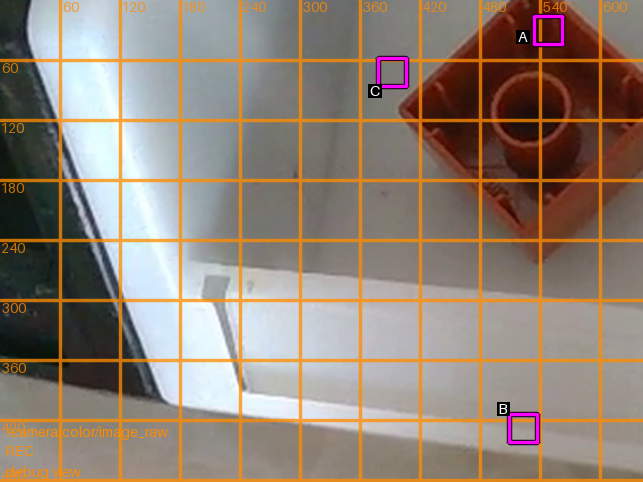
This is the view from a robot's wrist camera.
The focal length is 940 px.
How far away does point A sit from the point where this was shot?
15.8 centimeters.
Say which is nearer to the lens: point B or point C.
Point B.
